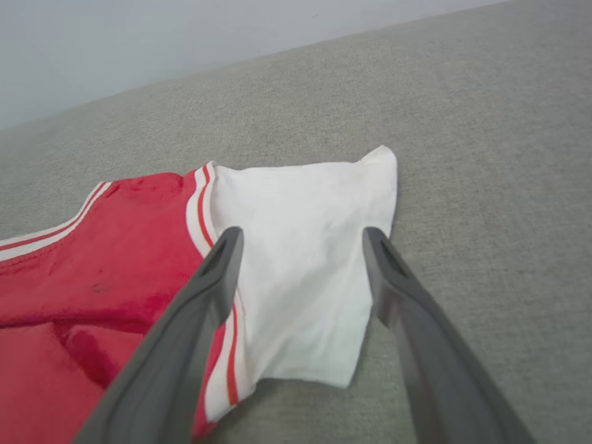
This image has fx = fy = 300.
Q1. Is it the case that the point at x=265, y=394 is closer to the camera than the point at x=462, y=193?
A1. yep

Q2. Length of the straight line joining the point at x=525, y=396 and the point at x=462, y=193, in cm?
A2. 10.0

Q3. how far away is the point at x=513, y=34 from the camera in this shot
Give it in cm.
A3. 25.6

Q4. If I drew a straight line from the point at x=513, y=34 to the point at x=95, y=205, how long would it be, in cm?
A4. 38.2

Q5. Along the viewing direction, how far away is the point at x=116, y=300, in cm?
A5. 17.0

